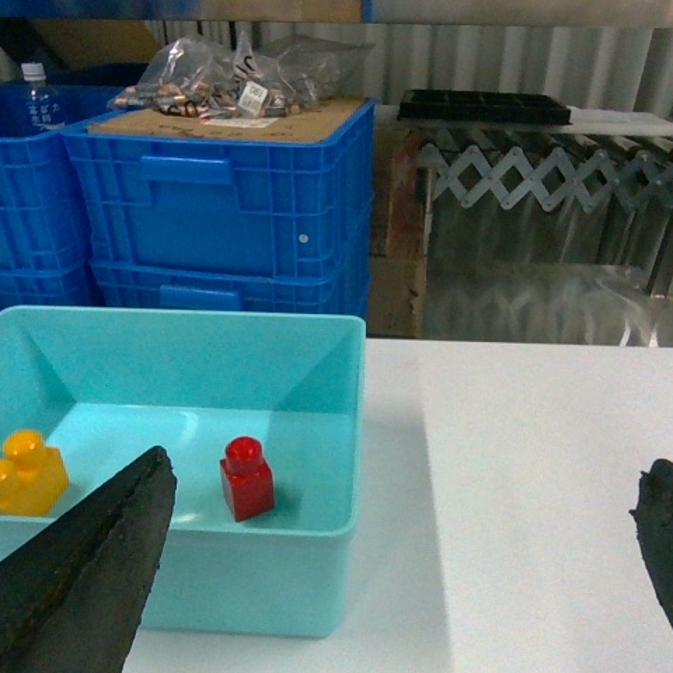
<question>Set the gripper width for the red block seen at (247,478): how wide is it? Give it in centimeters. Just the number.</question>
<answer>3.4</answer>
